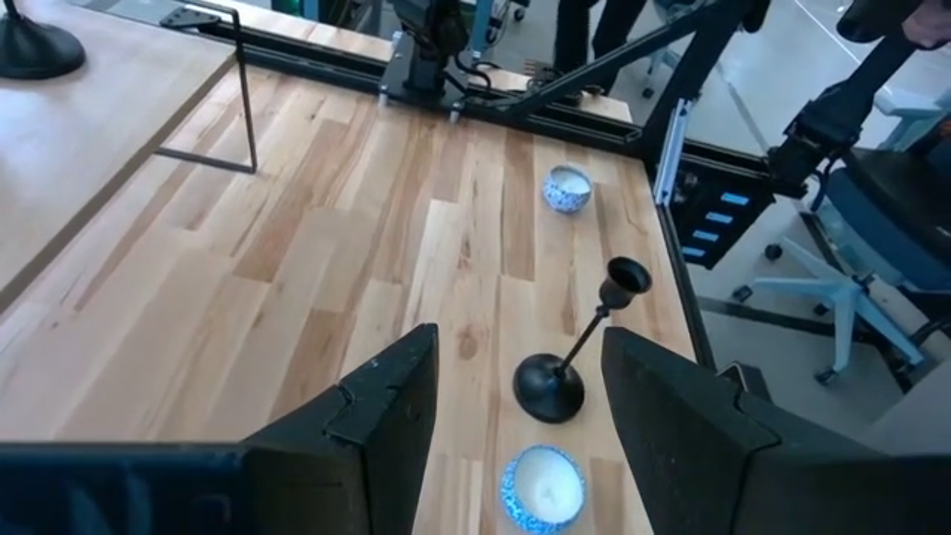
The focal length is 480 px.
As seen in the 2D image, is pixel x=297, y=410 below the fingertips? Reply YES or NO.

YES.

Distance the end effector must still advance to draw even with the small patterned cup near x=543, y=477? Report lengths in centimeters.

20.2 cm.

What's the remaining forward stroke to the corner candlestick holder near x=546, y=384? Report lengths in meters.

0.281 m.

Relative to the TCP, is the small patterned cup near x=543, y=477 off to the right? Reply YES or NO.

YES.

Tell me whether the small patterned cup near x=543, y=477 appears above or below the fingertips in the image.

Below.

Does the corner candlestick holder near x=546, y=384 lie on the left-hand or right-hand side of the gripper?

Right.

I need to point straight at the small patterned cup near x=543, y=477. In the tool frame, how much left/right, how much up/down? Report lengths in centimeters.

Right 3.9 cm; down 22.4 cm.

